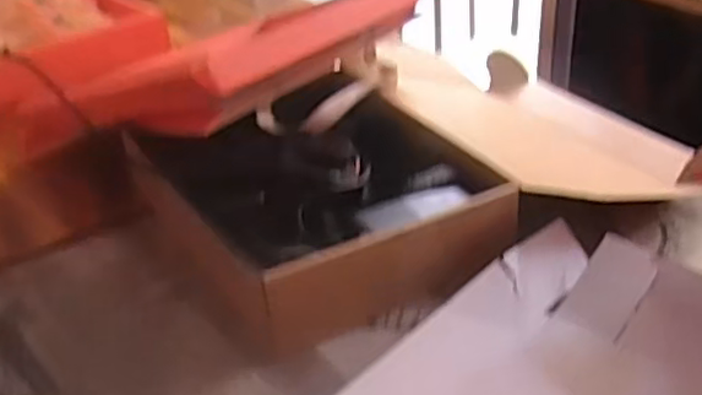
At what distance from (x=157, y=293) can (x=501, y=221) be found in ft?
1.061

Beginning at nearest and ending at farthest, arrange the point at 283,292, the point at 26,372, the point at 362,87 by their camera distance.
1. the point at 283,292
2. the point at 26,372
3. the point at 362,87

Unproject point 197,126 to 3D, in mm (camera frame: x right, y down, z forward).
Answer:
(-137, -66, 790)

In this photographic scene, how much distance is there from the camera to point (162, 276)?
31.01 inches

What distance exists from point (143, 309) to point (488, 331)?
0.313m

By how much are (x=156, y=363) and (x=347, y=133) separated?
331mm

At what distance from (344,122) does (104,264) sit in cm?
28.3

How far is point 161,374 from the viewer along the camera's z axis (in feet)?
2.210

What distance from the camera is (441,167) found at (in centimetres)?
78.5

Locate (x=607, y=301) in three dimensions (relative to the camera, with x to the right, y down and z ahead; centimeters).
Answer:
(23.0, 9.3, 66.2)

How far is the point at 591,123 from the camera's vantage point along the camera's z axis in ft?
3.358

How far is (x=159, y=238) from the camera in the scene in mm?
855

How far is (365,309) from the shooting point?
68.5 centimetres

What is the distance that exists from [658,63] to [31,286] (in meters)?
1.922

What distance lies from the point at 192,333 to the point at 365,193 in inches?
8.42

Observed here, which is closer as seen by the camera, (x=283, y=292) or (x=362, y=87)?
(x=283, y=292)

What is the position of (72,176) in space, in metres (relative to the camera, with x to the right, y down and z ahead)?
(-0.310, -0.023, 1.000)

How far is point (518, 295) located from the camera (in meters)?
0.669

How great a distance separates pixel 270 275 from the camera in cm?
63.2

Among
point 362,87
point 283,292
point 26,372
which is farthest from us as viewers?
point 362,87

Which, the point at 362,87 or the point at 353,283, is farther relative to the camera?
the point at 362,87

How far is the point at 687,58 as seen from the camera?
2.053 metres
